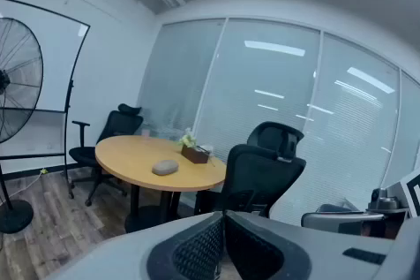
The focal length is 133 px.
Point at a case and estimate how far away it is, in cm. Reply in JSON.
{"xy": [165, 169], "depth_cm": 63.3}
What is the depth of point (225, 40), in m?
1.27
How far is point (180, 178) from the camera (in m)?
0.66
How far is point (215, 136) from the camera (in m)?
1.39
